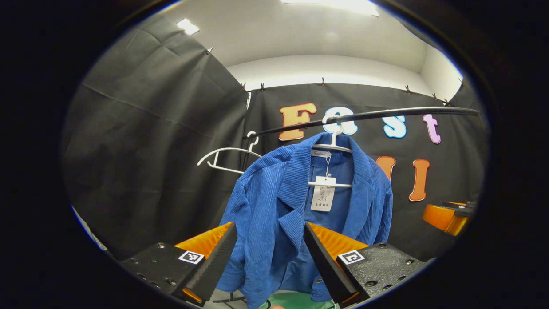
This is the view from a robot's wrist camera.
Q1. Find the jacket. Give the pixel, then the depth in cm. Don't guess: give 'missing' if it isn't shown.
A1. (274, 215), 25.5 cm

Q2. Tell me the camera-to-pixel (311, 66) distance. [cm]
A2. Approx. 163.2 cm

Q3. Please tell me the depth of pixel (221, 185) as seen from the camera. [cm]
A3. Approx. 89.4 cm

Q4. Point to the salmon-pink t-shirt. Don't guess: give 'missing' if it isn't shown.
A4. missing

